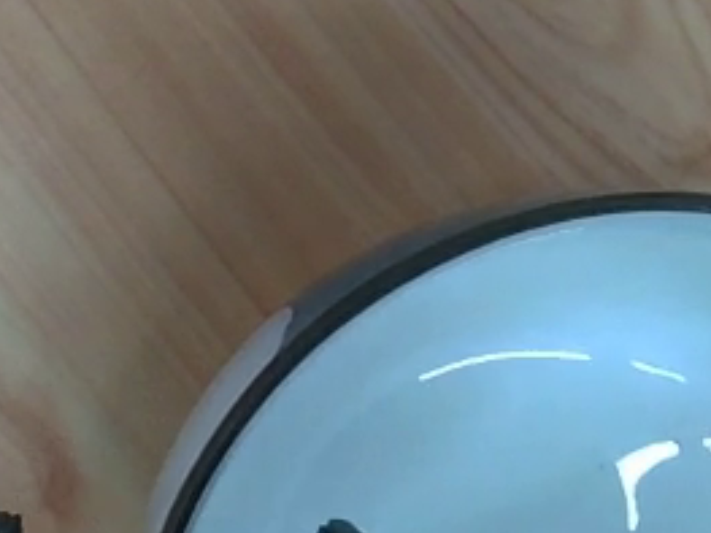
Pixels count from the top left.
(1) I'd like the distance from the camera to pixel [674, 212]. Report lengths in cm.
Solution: 12.9 centimeters
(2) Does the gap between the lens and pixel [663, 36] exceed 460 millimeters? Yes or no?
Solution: no
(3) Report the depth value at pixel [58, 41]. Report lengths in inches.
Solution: 6.8 inches
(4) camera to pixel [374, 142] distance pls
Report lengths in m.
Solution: 0.186 meters
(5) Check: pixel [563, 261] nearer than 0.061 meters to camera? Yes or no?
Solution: no
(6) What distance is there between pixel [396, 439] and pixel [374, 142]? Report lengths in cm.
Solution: 5.6 centimeters
